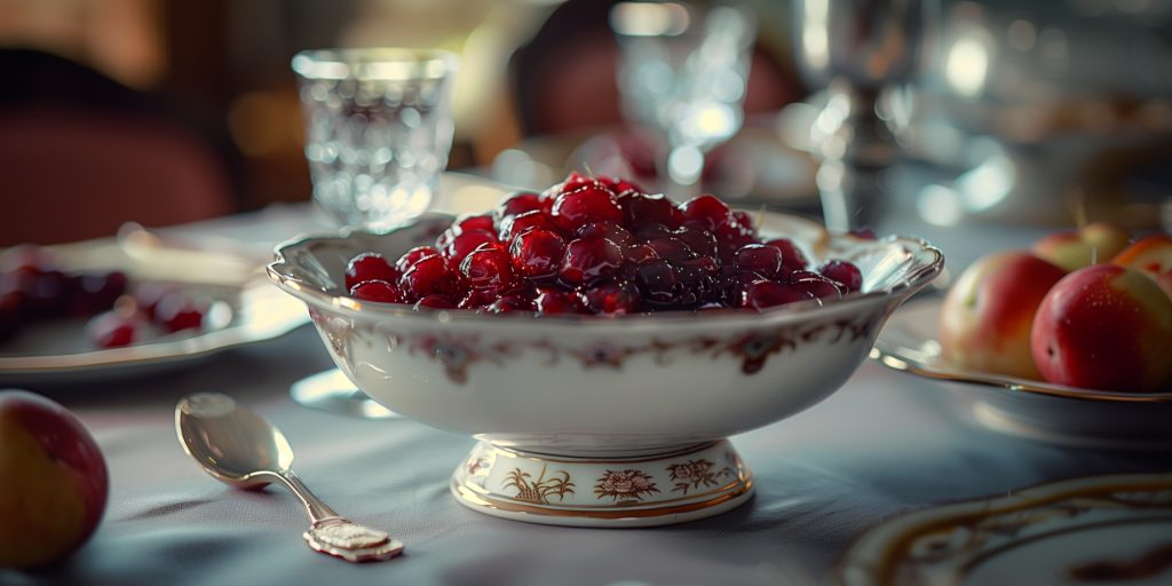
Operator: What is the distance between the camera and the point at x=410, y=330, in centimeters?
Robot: Depth: 52.8 cm.
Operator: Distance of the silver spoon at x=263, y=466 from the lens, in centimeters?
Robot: Roughly 59.0 cm from the viewpoint.
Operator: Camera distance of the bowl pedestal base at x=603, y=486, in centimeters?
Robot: I'd say 55.7 cm.
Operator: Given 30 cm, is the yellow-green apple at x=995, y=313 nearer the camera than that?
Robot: No
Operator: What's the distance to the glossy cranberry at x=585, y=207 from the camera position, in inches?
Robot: That's 22.3 in.
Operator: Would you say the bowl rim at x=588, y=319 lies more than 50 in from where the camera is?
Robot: No
